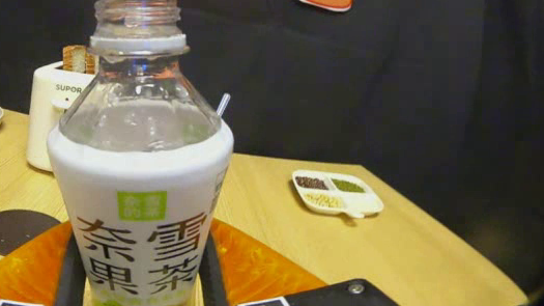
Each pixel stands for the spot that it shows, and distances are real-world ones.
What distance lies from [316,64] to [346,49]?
0.268 ft

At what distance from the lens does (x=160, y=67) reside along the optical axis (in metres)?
0.08

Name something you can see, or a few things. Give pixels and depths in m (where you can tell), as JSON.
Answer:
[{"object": "dark round coaster", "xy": [17, 229], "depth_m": 0.247}, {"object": "small divided dish", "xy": [336, 193], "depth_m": 0.549}, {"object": "white toaster", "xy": [54, 113]}, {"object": "orange mat", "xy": [263, 270], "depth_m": 0.114}]

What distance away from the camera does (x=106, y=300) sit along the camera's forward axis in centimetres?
11.3

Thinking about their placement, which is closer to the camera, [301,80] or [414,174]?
[301,80]

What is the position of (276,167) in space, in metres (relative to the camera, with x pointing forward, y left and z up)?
(0.643, -0.009, -0.031)

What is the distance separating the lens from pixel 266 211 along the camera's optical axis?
46.7 cm

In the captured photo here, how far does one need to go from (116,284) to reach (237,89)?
59.6cm

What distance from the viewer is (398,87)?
2.511 ft

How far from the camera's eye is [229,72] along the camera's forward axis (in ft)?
2.12

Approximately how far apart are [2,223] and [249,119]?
1.715ft

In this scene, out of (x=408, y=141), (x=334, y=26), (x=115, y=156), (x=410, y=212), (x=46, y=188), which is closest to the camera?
(x=115, y=156)

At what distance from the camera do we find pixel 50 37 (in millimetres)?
530

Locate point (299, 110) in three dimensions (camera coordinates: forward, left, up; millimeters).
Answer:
(720, -61, 99)

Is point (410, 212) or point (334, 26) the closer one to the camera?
point (410, 212)

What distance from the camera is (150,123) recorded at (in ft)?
0.27

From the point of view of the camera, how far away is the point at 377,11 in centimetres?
68.4

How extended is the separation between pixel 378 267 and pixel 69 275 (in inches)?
14.73
